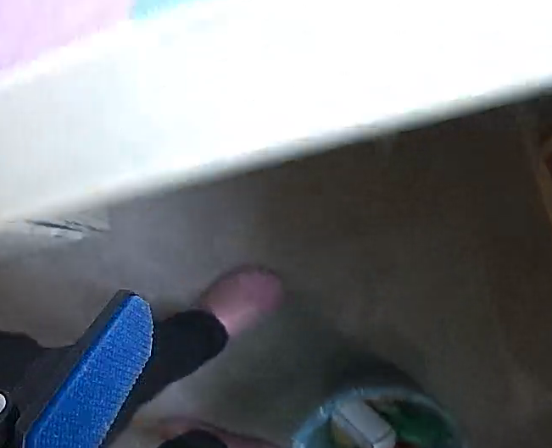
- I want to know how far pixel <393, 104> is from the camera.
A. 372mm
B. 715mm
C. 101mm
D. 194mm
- D
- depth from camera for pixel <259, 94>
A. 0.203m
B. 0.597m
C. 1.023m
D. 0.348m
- A
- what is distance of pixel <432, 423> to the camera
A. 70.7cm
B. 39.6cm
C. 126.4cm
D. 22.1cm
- A
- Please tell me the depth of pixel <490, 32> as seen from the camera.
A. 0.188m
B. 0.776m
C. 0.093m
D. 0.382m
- A
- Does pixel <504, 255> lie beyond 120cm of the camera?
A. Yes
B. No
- B
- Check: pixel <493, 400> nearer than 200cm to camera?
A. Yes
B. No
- A
